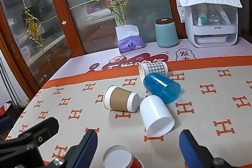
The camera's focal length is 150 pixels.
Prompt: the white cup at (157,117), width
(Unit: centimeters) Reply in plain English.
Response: The real-world width of the white cup at (157,117) is close to 6.4 cm.

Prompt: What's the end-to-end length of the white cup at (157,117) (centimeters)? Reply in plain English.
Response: The actual length of the white cup at (157,117) is close to 10.1 cm.

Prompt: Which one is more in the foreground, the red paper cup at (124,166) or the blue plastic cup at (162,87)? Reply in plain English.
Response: Of the red paper cup at (124,166) and the blue plastic cup at (162,87), nearest the camera position is the red paper cup.

